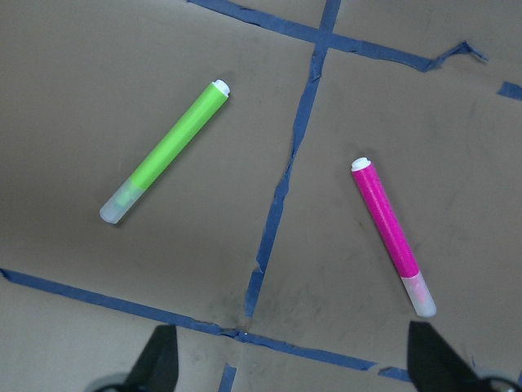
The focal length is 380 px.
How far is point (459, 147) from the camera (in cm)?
28.1
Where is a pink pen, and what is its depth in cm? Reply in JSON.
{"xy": [364, 175], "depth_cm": 27.4}
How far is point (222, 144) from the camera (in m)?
0.281
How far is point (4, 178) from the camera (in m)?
0.285
